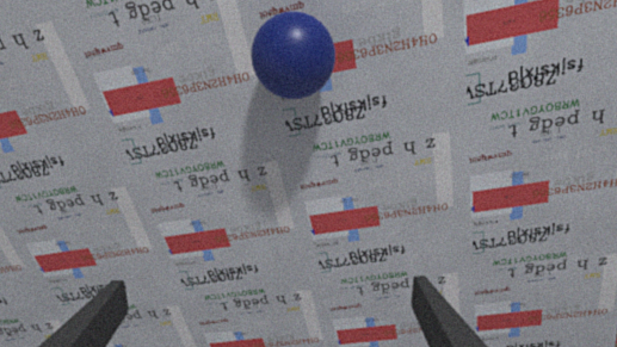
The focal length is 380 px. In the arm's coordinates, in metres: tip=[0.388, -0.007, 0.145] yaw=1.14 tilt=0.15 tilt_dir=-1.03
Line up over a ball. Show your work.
Ball: pixel (292, 55)
Spot straight below the gripper: (308, 109)
Error right in the image ≈ -0.008 m
Error up in the image ≈ 0.058 m
Image right, in the arm's axes = (cos(yaw), sin(yaw)) = (cos(1.14), sin(1.14)) = (0.418, 0.909)
Image up, in the arm's axes = (-sin(yaw), cos(yaw)) = (-0.909, 0.418)
Move = error right · image right + error up · image up = -0.008 · (0.418, 0.909) + 0.058 · (-0.909, 0.418) = (-0.056, 0.017) m
Target = tip + move = (0.388, -0.007) + (-0.056, 0.017) = (0.332, 0.010) m
Distance to move = √((-0.056)² + 0.017²) = 0.059 m
Lined up to begin with (within 0.02 m)? 0.059 ≥ 0.02, so no
